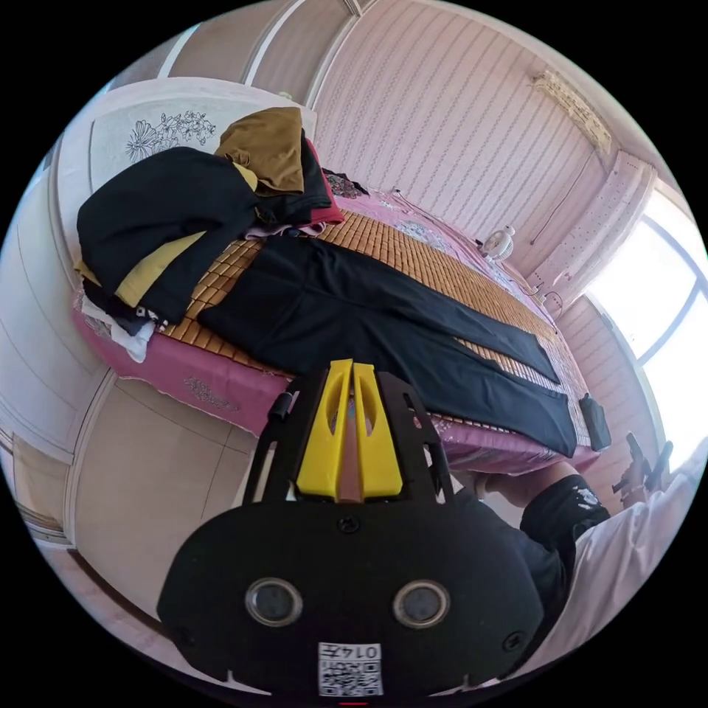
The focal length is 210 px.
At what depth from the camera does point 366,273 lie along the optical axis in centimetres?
42.5

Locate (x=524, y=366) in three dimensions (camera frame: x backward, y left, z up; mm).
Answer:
(-509, -513, -14)

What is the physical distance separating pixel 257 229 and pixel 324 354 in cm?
34.7

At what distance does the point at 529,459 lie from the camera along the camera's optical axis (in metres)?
0.389

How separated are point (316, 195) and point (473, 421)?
551 millimetres

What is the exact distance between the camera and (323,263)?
39.4cm

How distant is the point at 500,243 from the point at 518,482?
1336 millimetres

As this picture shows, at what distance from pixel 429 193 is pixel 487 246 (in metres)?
0.772

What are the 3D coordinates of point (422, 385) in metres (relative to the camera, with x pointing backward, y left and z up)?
(-0.320, -0.105, -0.038)

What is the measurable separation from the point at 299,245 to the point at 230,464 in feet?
2.121

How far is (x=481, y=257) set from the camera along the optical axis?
3.644 ft

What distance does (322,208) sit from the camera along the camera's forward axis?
0.411m

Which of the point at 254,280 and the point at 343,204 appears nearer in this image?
the point at 254,280

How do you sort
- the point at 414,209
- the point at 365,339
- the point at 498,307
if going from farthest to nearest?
the point at 414,209 → the point at 498,307 → the point at 365,339

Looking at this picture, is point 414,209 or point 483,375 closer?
point 483,375

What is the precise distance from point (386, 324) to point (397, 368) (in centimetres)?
8.9

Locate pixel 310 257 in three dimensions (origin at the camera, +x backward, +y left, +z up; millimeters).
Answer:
(-401, 97, 219)

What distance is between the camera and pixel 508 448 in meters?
0.346

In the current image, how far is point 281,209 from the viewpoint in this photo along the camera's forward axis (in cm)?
34.0

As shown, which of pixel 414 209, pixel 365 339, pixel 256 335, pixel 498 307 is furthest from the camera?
pixel 414 209

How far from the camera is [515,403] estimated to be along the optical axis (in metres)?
0.383

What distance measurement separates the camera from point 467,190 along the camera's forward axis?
4.219ft

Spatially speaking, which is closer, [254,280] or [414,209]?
[254,280]
